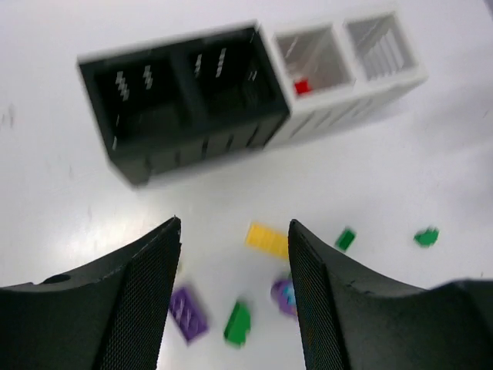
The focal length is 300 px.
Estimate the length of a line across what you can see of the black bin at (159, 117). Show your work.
Actual size ≈ 18.1 cm
Edge pixels: (98, 126), (273, 73)
Size in pixels = sqrt((273 - 98)^2 + (126 - 73)^2) = 183 px
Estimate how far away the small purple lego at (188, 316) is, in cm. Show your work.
Actual size ≈ 6.1 cm
Edge pixels: (175, 291), (198, 335)
Size in pixels = sqrt((198 - 175)^2 + (335 - 291)^2) = 50 px
Distance = focal length * actual size / size in pixels = 300 * 6.1 / 50 = 36.6 cm
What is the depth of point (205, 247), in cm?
39.8
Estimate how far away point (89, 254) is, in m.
0.369
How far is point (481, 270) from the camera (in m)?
0.476
